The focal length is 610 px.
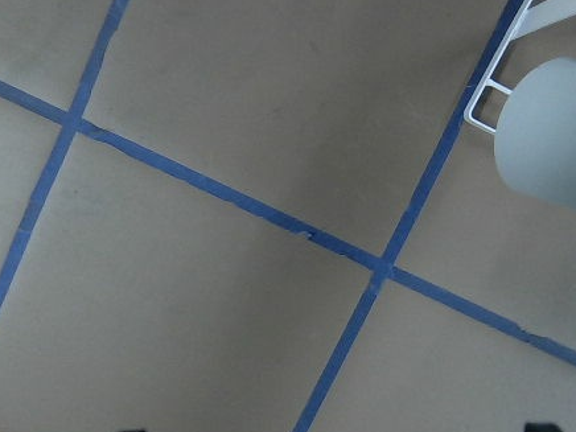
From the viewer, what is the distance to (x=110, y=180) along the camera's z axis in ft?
1.383

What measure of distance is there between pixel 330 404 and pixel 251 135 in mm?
200

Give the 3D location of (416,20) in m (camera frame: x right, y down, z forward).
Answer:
(0.085, -0.129, 0.401)

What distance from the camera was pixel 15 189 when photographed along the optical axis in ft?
1.392

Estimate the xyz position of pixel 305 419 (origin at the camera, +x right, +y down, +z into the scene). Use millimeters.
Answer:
(13, 147, 441)

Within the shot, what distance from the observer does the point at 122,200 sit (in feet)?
1.388

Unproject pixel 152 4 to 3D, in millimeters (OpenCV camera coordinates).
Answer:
(-90, -140, 405)

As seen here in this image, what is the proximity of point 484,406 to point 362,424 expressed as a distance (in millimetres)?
88

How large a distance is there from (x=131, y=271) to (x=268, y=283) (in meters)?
0.097

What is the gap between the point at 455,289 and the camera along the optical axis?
0.425 metres

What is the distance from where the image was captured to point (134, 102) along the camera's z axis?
1.357 feet

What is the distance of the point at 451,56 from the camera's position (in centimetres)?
40.3

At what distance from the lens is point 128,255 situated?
0.428 metres

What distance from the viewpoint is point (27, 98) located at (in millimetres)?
415

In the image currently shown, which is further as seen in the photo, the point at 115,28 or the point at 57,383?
the point at 57,383

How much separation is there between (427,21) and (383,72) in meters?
0.043

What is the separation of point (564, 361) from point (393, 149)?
19.3cm

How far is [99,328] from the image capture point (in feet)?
1.431

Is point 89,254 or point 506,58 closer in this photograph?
point 506,58

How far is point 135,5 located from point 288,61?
10.8cm

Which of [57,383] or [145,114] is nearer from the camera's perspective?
[145,114]
